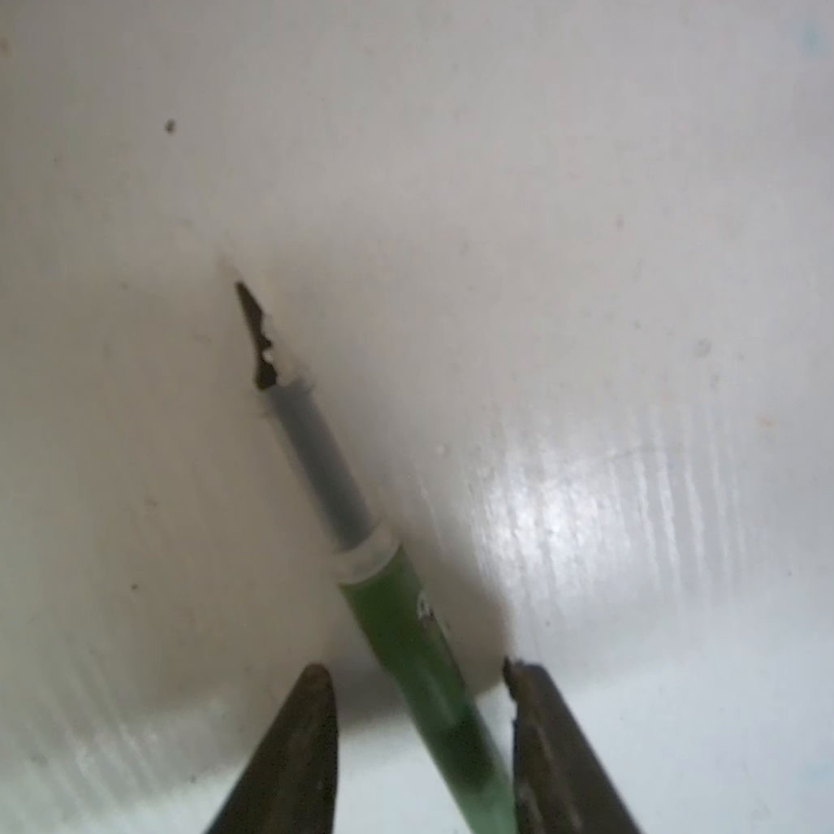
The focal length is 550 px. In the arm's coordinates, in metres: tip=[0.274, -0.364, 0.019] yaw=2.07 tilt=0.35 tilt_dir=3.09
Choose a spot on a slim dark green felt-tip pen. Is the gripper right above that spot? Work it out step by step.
Slim dark green felt-tip pen: pixel (391, 602)
Spot straight below the gripper: (421, 693)
Error right in the picture ≈ -0.005 m
Error up in the picture ≈ 0.016 m
Picture right, in the arm's axes = (cos(yaw), sin(yaw)) = (cos(2.07), sin(2.07)) = (-0.479, 0.878)
Picture up, in the arm's axes = (-sin(yaw), cos(yaw)) = (-0.878, -0.479)
Move = error right × picture right + error up × picture up = -0.005 × (-0.479, 0.878) + 0.016 × (-0.878, -0.479) = (-0.012, -0.012) m
Target = tip + move = (0.274, -0.364) + (-0.012, -0.012) = (0.262, -0.376) m
Distance to move = √((-0.012)² + (-0.012)²) = 0.017 m
Lined up (within 0.02 m)? 0.017 < 0.02, so yes
